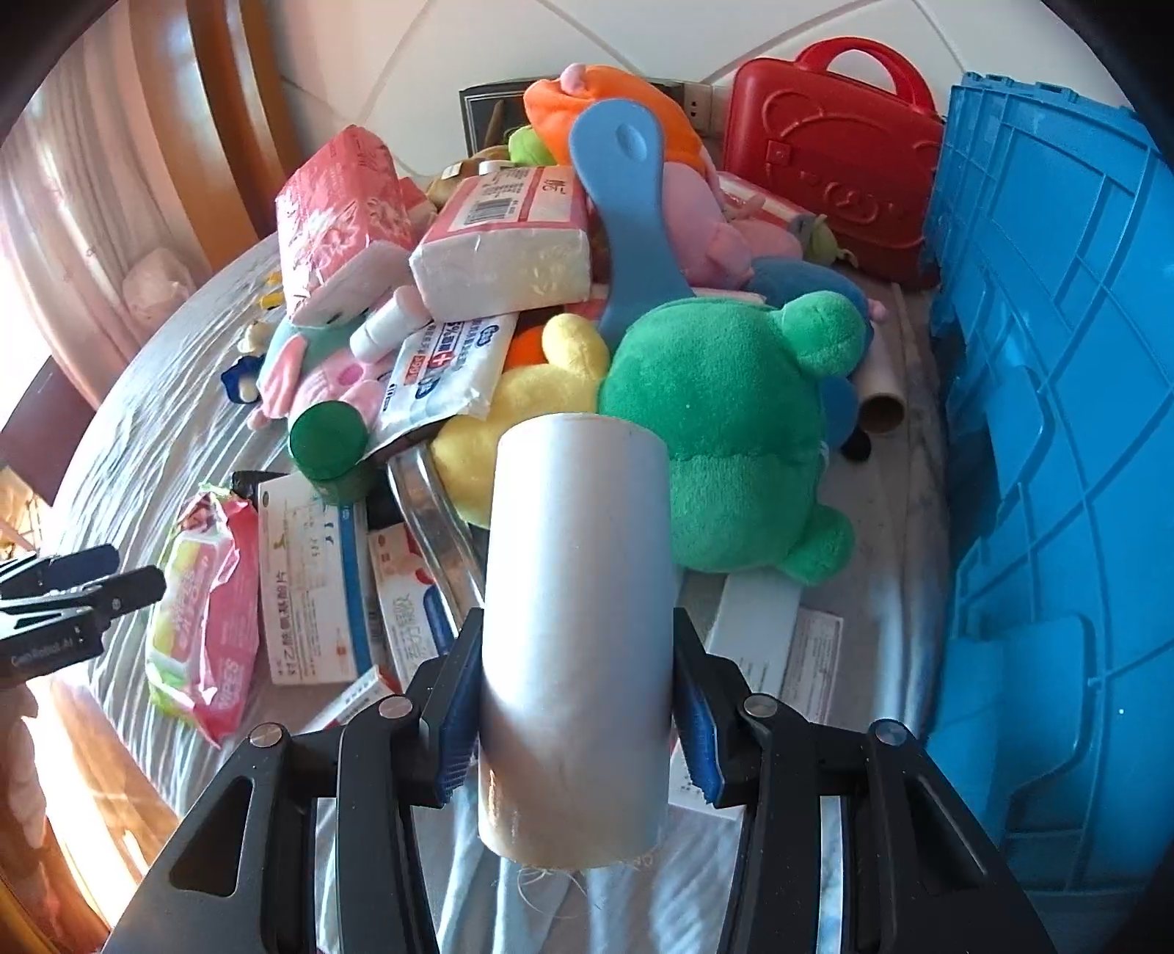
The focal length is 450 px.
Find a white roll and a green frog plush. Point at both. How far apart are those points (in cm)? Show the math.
White roll: at (580, 588), depth ≈ 8.8 cm
Green frog plush: at (720, 434), depth ≈ 15.4 cm
Difference across the image ≈ 6.4 cm
Depth difference = 15.4 − 8.8 = 6.6 cm
Distance = √(difference across the image² + depth difference²) = √(6.4² + 6.6²) = 9.2 cm
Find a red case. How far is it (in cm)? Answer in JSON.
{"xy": [830, 155], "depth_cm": 30.5}
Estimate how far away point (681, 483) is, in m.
0.16
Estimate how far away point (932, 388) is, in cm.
29.8
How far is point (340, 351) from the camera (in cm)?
25.2
